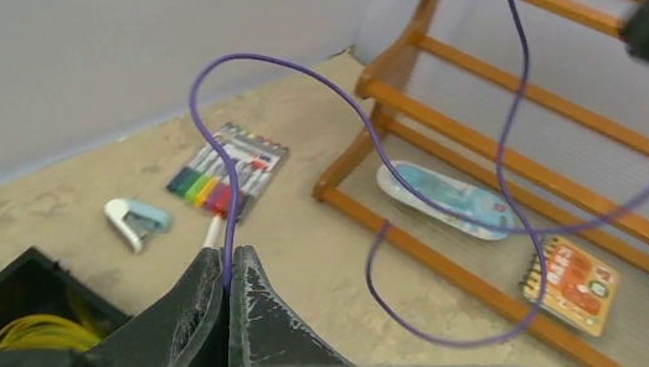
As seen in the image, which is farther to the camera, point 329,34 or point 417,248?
point 329,34

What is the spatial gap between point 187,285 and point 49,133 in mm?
580

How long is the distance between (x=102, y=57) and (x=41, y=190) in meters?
0.171

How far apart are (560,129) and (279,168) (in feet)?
1.045

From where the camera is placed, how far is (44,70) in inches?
21.33

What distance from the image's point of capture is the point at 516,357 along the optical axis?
570mm

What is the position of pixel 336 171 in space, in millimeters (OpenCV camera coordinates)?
(13, -14, 653)

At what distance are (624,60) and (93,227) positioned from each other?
2.076 ft

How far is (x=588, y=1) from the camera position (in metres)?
0.527

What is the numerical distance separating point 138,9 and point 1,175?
0.835 feet

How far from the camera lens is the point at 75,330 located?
474 mm

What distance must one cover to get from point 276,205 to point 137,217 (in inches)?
6.51

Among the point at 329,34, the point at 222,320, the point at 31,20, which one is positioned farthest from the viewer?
the point at 329,34

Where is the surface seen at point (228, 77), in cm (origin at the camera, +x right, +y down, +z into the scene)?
(-13.8, -15.2, 75.0)

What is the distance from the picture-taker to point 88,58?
1.873 ft

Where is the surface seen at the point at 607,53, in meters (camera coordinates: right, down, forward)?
(0.326, -0.152, 0.658)

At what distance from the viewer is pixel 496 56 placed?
74.6cm

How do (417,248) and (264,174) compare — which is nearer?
(417,248)

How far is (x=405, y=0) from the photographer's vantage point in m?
0.819

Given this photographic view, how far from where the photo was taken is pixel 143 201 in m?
0.605

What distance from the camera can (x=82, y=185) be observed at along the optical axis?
0.605 metres

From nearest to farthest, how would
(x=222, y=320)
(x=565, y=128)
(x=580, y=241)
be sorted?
(x=222, y=320) < (x=565, y=128) < (x=580, y=241)

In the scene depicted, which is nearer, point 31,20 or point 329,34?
point 31,20
